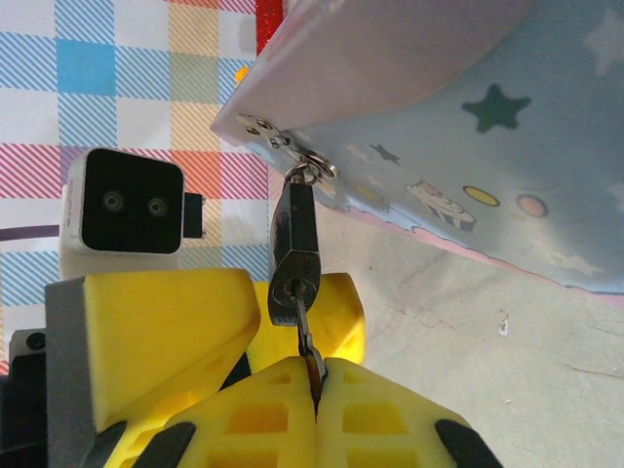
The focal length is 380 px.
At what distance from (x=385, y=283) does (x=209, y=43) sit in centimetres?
61.2

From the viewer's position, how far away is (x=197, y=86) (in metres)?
0.694

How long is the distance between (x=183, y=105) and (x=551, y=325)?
26.64 inches

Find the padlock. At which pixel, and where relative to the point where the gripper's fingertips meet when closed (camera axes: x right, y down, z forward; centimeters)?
[292,244], offset (-0.5, -3.3, 0.5)

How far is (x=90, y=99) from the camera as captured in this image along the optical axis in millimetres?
640

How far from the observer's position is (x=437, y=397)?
0.234 metres

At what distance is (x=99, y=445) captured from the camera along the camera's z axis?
0.242 ft

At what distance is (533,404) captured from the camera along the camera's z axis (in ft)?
0.554

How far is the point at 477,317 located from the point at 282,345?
11.7cm

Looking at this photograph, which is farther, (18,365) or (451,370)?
(451,370)

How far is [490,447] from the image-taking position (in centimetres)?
19.3

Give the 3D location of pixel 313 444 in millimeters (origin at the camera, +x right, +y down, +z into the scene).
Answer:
(1, 32, 58)

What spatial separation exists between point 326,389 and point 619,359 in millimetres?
124

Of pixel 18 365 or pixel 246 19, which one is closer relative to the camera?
pixel 18 365

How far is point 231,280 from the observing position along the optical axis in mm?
85

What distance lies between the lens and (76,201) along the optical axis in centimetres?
14.6

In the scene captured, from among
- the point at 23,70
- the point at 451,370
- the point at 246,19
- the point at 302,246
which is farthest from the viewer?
the point at 246,19

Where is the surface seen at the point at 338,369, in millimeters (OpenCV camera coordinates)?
(7, 29, 84)

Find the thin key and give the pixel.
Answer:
(305, 336)
